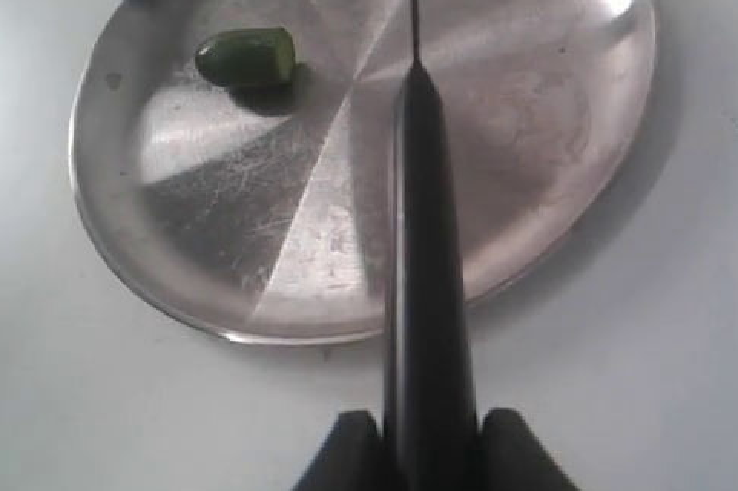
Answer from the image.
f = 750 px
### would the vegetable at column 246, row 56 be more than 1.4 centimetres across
yes

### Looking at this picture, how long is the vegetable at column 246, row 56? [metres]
0.046 metres

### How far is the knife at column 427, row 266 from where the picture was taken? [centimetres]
12.8 centimetres

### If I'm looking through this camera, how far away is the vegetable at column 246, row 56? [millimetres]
340 millimetres

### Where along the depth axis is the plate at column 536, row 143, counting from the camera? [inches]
12.3 inches

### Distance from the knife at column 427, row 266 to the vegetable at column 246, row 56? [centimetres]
24.8 centimetres

